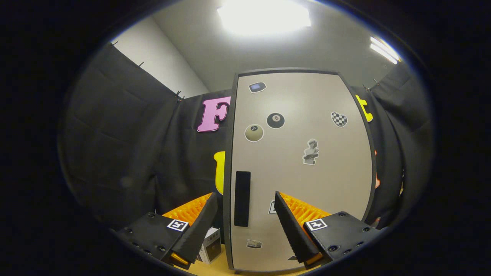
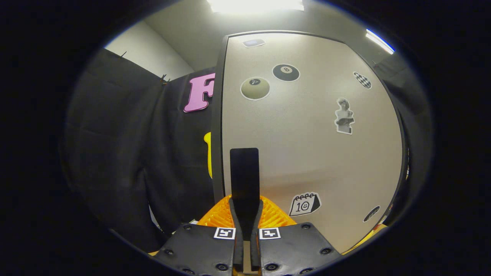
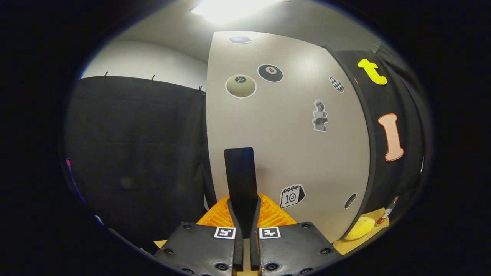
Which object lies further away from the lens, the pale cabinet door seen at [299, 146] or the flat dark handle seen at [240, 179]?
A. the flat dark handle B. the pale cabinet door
B. the pale cabinet door
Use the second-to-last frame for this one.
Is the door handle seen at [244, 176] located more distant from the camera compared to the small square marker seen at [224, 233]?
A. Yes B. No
A. Yes
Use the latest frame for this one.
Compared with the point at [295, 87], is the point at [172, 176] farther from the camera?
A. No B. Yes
B. Yes
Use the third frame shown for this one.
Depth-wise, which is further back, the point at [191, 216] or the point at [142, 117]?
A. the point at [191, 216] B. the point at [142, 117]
A. the point at [191, 216]
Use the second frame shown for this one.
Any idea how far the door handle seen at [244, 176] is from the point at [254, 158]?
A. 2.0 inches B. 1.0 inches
B. 1.0 inches
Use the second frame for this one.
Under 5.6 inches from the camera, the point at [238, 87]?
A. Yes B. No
B. No
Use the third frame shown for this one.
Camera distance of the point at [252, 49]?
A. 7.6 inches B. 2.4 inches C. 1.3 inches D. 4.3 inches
A. 7.6 inches
